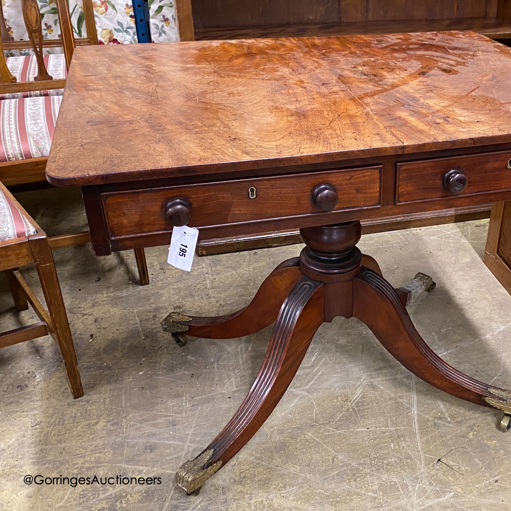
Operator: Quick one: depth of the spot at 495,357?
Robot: 195 cm
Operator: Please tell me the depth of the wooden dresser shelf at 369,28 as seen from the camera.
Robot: 245 cm
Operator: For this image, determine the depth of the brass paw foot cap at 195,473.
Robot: 158 cm
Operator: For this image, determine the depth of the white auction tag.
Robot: 138 cm
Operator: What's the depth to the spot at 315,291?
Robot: 168 cm
